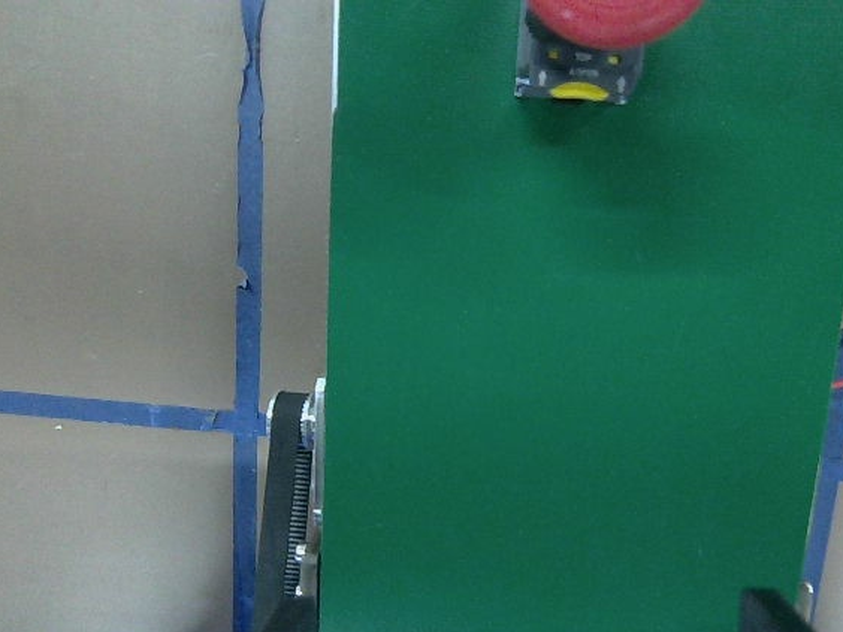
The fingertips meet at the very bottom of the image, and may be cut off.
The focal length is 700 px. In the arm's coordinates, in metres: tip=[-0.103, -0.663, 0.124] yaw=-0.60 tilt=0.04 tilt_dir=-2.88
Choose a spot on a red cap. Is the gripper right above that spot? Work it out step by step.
Red cap: at (594, 23)
Spot straight below the gripper: (516, 519)
Offset right in the image ≈ 0.017 m
Offset up in the image ≈ 0.126 m
Image right, in the arm's axes = (cos(yaw), sin(yaw)) = (cos(-0.60), sin(-0.60)) = (0.825, -0.565)
Image up, in the arm's axes = (-sin(yaw), cos(yaw)) = (0.565, 0.825)
Move = offset right · image right + offset up · image up = 0.017 · (0.825, -0.565) + 0.126 · (0.565, 0.825) = (0.085, 0.094) m
New position = tip + move = (-0.103, -0.663) + (0.085, 0.094) = (-0.018, -0.569) m
Length of the move = √(0.085² + 0.094²) = 0.127 m
Lined up (within 0.02 m)? 0.127 ≥ 0.02, so no
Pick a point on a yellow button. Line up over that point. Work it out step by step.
Yellow button: at (570, 90)
Spot straight below the gripper: (516, 519)
Offset right in the image ≈ 0.016 m
Offset up in the image ≈ 0.122 m
Image right, in the arm's axes = (cos(yaw), sin(yaw)) = (cos(-0.60), sin(-0.60)) = (0.825, -0.565)
Image up, in the arm's axes = (-sin(yaw), cos(yaw)) = (0.565, 0.825)
Move = offset right · image right + offset up · image up = 0.016 · (0.825, -0.565) + 0.122 · (0.565, 0.825) = (0.082, 0.092) m
New position = tip + move = (-0.103, -0.663) + (0.082, 0.092) = (-0.021, -0.571) m
Length of the move = √(0.082² + 0.092²) = 0.123 m
Already lined up (within 0.02 m)? 0.123 ≥ 0.02, so no
